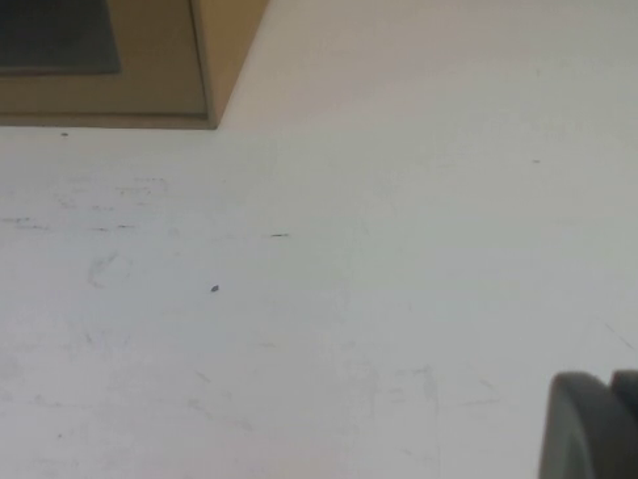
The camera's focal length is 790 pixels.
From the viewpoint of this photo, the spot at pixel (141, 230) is 38.9 cm away.
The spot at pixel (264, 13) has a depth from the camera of 59.3 cm.
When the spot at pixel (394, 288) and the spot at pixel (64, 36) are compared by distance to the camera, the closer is the spot at pixel (394, 288).
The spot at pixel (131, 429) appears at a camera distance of 29.0 cm.
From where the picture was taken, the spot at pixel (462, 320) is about 32.4 cm away.
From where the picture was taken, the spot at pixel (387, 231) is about 37.5 cm away.
